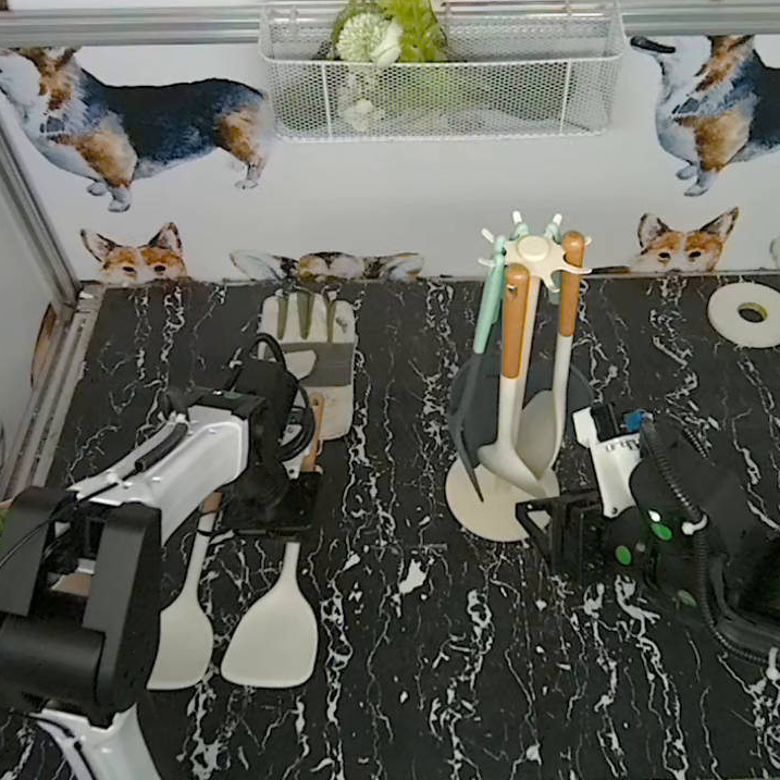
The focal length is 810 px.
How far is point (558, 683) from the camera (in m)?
0.859
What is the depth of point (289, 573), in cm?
89.7
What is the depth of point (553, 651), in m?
0.883
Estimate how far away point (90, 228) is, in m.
1.189
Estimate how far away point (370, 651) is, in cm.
88.3
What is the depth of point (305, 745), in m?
0.819
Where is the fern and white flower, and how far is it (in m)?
(400, 24), 0.831 m
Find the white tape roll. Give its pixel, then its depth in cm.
(778, 325), 118.2 cm
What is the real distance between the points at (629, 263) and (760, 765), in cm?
71.9
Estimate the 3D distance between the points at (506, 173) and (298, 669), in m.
0.696
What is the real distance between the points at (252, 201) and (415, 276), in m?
0.273
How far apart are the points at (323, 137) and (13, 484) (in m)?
0.610
